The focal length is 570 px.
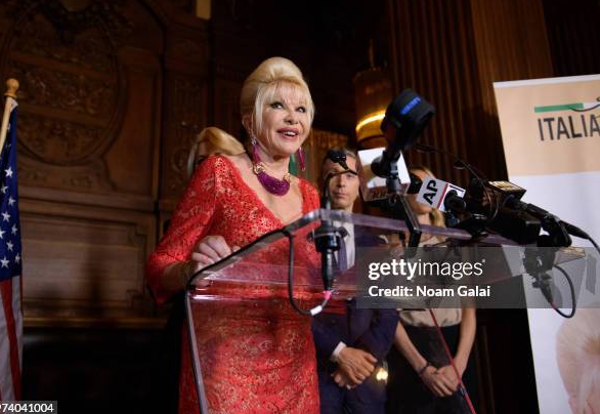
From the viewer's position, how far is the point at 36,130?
11.9 feet

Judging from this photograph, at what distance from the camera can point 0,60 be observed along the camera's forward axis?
141 inches

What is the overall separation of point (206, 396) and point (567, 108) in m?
1.74

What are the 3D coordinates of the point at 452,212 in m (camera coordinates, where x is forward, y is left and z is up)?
(1.01, -0.27, -0.01)

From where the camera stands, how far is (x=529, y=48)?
2.56 meters

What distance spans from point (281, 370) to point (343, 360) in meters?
0.19

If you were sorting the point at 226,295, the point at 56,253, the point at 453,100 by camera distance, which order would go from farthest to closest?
the point at 56,253 > the point at 453,100 > the point at 226,295

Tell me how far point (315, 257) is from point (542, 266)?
0.41m

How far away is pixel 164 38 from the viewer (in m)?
4.25

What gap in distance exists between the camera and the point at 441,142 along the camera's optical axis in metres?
2.39

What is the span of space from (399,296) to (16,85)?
253 centimetres

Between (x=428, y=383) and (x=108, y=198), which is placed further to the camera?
(x=108, y=198)

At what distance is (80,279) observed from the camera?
3.58 m

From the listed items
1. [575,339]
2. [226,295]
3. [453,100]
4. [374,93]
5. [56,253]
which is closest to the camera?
[226,295]

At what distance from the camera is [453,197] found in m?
1.00

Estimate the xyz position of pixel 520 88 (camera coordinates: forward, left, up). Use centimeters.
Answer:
(212, -81, 44)

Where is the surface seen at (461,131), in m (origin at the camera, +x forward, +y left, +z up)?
(2.34, -0.66, 0.31)

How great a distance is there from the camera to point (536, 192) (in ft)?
6.56

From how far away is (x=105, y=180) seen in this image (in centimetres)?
381

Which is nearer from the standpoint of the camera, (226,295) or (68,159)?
(226,295)

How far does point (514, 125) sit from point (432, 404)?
140 cm

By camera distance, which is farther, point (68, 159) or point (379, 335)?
point (68, 159)

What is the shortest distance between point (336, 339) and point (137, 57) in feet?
11.8
